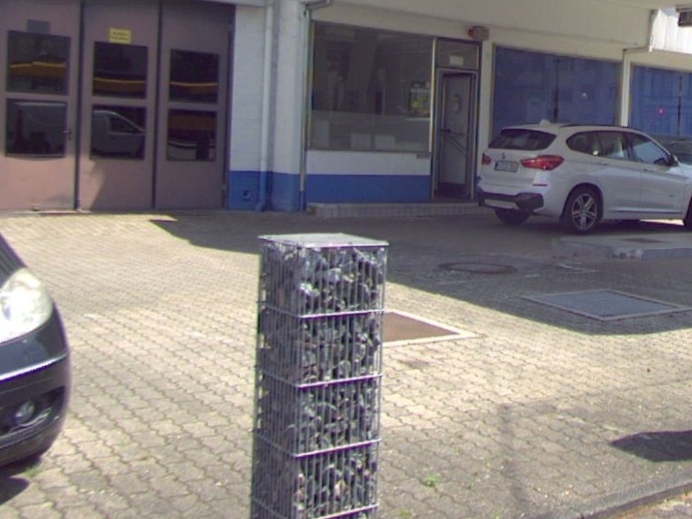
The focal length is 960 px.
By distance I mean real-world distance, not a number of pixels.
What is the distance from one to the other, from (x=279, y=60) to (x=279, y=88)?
0.43 metres

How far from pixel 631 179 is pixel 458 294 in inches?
277

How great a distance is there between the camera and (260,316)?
6962 mm

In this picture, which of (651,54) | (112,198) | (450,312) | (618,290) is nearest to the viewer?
(450,312)

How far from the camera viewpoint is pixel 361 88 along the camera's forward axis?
20705 millimetres

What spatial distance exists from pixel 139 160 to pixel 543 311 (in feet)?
30.0

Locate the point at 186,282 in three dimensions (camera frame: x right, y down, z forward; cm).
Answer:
(-134, 17, 870)

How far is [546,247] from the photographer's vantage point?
460 inches

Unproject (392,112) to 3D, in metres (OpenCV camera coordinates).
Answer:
(0.96, -2.88, 19.66)

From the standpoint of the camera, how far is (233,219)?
1458 cm

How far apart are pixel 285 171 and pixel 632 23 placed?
752 centimetres

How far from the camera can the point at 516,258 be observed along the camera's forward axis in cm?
1036

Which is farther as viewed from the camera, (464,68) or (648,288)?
(464,68)

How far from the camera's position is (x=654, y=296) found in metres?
7.90

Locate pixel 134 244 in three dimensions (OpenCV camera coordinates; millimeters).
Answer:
(-2366, -184, 11628)

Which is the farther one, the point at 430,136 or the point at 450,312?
the point at 430,136

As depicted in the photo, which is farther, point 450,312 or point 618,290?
point 618,290

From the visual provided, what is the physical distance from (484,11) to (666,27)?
15.4ft

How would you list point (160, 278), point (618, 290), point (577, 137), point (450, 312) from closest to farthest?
point (450, 312) < point (618, 290) < point (160, 278) < point (577, 137)

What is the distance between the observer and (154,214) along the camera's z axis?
14639 millimetres

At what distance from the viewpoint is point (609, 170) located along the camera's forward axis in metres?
13.7

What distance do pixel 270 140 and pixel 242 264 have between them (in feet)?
21.5

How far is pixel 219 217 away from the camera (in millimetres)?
14818
